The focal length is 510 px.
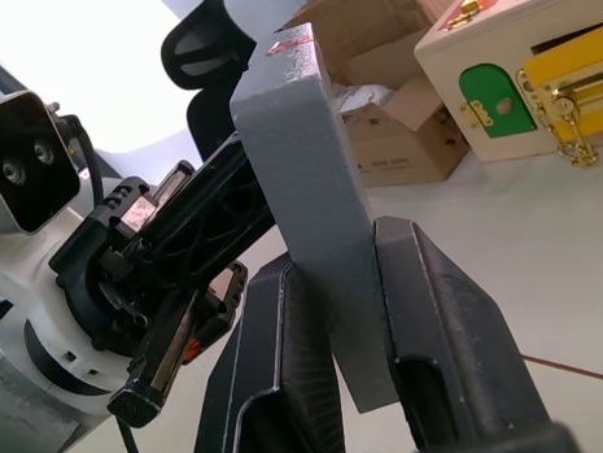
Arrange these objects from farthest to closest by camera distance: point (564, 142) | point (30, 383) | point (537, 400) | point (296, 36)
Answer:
point (564, 142) → point (30, 383) → point (296, 36) → point (537, 400)

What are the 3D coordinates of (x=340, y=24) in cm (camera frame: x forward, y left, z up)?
(61.1, -4.7, 24.5)

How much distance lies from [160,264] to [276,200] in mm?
82

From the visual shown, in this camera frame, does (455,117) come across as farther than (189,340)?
Yes

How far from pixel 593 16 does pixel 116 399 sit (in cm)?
38.5

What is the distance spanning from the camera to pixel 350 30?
1.992 feet

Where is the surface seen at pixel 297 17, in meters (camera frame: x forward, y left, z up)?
(0.653, 0.005, 0.269)

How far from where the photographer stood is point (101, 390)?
0.184 metres

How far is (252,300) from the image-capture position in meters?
0.084

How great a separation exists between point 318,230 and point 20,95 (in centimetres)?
11.8

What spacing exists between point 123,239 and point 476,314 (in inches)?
4.55

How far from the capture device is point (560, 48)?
370mm

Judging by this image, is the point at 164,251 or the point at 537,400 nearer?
the point at 537,400

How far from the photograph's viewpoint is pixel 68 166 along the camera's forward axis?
15.9 cm

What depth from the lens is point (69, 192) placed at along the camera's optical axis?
157mm

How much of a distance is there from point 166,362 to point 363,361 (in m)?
0.065

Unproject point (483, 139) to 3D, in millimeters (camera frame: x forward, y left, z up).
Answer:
(483, -175, 84)

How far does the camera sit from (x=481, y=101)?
0.452 metres

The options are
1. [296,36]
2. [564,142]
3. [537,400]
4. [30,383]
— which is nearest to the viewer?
[537,400]

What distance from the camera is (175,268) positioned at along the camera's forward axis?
0.157 m

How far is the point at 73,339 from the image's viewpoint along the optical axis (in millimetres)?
168

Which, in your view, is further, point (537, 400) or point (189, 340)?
point (189, 340)

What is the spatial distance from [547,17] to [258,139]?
14.55 inches
